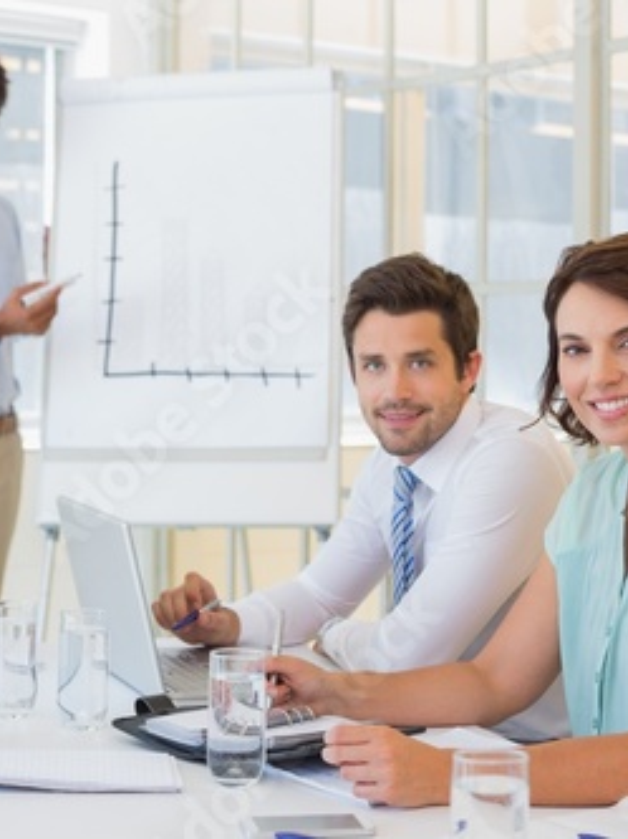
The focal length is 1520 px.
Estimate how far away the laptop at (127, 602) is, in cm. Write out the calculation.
Edges: (59, 497), (189, 706)
Real size ≈ 31.3 cm
Apparent size = √((189 − 59)² + (706 − 497)²) = 246 px
Distance = focal length × real size ÷ apparent size = 1520 × 31.3 ÷ 246 = 193.4 cm
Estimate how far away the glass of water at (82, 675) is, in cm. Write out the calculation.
Edges: (82, 607), (82, 728)
Real size ≈ 14.1 cm
Apparent size = 728 − 607 = 121 px
Distance = focal length × real size ÷ apparent size = 1520 × 14.1 ÷ 121 = 177.1 cm
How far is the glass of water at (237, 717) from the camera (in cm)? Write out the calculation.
Edges: (240, 648), (234, 785)
Real size ≈ 13.8 cm
Apparent size = √((240 − 234)² + (785 − 648)²) = 137 px
Distance = focal length × real size ÷ apparent size = 1520 × 13.8 ÷ 137 = 153.1 cm
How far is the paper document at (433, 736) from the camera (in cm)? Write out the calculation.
Edges: (297, 782), (507, 739)
Real size ≈ 22.0 cm
Apparent size = √((507 − 297)² + (782 − 739)²) = 214 px
Distance = focal length × real size ÷ apparent size = 1520 × 22.0 ÷ 214 = 156.3 cm
